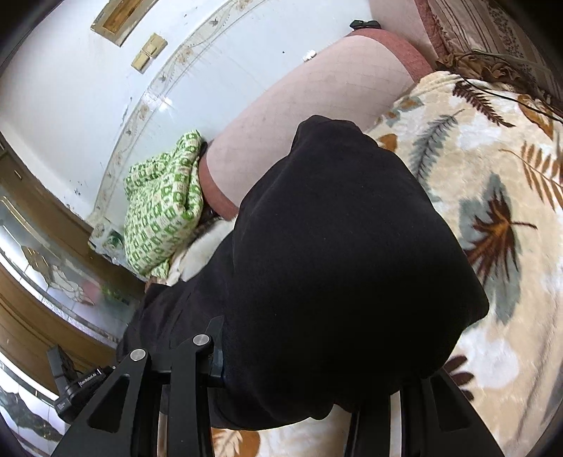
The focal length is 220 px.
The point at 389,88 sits 15 in from the camera.
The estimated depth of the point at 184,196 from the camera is 23 in.
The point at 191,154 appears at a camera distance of 26 in.
